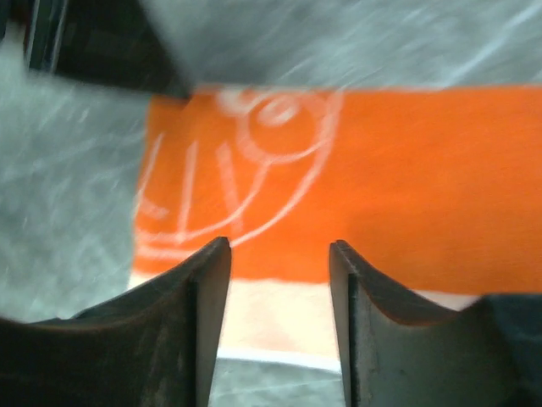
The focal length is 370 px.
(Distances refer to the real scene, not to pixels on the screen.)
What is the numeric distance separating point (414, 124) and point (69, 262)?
27.9cm

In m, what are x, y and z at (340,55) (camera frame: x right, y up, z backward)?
(0.050, 0.106, -0.260)

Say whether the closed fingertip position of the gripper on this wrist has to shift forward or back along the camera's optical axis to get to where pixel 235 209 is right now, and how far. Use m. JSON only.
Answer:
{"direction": "forward", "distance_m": 0.094}

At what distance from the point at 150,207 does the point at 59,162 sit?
11.1 centimetres

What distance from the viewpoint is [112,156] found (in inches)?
11.82

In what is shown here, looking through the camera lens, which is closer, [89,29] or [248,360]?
[89,29]

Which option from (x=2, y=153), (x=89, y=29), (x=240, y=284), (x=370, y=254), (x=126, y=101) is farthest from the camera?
(x=2, y=153)

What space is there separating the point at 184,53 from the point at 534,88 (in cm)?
24.8

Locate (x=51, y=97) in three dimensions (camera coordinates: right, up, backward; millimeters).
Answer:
(-186, 90, -321)

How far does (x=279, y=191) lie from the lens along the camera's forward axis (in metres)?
0.237

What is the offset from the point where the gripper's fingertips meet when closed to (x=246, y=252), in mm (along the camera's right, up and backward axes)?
(-19, -13, -90)

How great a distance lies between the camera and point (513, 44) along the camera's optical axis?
0.230m

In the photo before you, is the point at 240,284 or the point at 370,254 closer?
the point at 370,254

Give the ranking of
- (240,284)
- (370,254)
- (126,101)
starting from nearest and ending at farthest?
(370,254), (240,284), (126,101)

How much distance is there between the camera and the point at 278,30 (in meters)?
0.273

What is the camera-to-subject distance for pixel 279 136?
24.2 centimetres

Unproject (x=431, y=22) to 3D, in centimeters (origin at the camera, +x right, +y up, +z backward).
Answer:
(11.1, 12.5, -24.5)

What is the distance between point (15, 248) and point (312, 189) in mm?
257

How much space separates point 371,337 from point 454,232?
0.541 feet

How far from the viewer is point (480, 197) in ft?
0.678

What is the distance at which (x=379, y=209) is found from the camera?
219 mm

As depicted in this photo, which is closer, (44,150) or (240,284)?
(240,284)

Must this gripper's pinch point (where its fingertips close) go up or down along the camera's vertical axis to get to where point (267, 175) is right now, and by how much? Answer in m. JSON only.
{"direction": "up", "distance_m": 0.036}

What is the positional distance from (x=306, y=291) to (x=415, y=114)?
128 millimetres

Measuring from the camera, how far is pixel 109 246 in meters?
0.294

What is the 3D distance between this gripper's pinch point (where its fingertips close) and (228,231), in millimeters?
99

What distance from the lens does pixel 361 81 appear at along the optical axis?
10.01 inches
